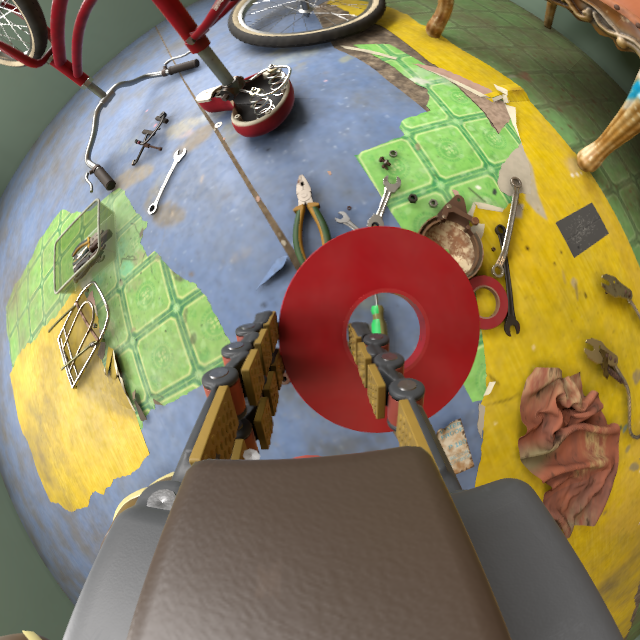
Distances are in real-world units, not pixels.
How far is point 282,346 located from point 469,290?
13.4 cm

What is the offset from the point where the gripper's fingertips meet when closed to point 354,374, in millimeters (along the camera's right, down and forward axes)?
(26, 17, 14)

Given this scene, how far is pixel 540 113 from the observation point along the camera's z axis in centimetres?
39.5

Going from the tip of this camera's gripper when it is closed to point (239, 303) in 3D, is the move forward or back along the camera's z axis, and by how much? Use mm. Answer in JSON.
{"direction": "forward", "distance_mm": 302}

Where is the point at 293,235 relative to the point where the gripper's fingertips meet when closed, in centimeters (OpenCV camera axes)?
(-4.1, -15.8, 28.1)

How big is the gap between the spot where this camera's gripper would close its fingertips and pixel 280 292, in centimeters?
30.4

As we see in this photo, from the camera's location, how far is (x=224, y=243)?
19.15 inches

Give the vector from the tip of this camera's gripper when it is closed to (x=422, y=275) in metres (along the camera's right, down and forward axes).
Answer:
(0.071, -0.049, 0.010)

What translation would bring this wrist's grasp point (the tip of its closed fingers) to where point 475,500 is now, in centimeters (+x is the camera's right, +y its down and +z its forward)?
(3.2, 1.4, -12.9)

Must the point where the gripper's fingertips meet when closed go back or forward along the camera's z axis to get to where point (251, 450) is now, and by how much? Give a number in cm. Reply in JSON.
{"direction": "back", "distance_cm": 13.4}

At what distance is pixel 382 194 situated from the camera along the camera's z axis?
44.3 cm

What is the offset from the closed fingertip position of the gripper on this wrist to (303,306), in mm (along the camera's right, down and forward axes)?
(-8, -28, 11)

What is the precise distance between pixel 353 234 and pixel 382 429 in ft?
0.440

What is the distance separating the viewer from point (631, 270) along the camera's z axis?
0.334 meters

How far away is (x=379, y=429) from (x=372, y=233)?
0.438 ft

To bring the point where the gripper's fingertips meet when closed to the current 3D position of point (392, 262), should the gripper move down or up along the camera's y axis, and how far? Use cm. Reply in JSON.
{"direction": "up", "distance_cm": 5.7}

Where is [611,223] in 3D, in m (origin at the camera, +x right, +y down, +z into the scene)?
(0.630, -0.209, 0.350)

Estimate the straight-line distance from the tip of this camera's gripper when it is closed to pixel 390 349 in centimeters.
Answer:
27.7

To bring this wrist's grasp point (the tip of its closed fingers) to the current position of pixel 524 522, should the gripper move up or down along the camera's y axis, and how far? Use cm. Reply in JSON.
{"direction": "down", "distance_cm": 1.6}

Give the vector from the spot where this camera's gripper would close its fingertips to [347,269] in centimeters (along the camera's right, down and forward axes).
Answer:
(2.0, -5.1, 1.0)
